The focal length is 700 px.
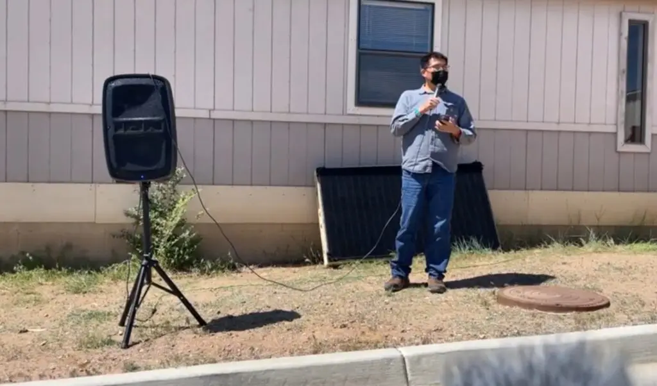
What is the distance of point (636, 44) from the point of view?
8312 mm

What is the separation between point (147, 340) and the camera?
464cm

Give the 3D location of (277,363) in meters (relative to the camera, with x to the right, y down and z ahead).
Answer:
(-0.30, 0.99, 4.05)

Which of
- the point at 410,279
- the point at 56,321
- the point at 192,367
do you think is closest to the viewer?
the point at 192,367

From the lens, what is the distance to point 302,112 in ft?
24.4

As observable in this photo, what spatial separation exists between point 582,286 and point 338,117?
121 inches

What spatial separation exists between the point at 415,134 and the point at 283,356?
215 centimetres

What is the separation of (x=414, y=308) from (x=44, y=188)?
3983 mm

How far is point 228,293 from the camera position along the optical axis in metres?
5.96

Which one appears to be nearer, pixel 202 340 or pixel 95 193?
pixel 202 340

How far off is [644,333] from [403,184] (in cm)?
204

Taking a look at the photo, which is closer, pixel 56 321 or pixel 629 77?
pixel 56 321

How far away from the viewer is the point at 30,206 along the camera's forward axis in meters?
6.93

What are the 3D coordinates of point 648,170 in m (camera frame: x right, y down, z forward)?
(3.82, -0.27, 8.33)

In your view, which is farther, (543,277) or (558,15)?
(558,15)

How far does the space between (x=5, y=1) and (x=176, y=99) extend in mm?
1864

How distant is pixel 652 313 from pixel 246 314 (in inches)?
117

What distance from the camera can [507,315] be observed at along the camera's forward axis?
503 cm

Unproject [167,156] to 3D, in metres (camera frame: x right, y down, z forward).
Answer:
(-1.07, -0.24, 4.62)

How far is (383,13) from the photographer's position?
7.68m

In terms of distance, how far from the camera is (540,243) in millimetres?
8000

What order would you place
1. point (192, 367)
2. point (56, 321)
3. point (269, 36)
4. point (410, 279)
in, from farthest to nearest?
point (269, 36) → point (410, 279) → point (56, 321) → point (192, 367)

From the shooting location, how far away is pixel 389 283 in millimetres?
5664
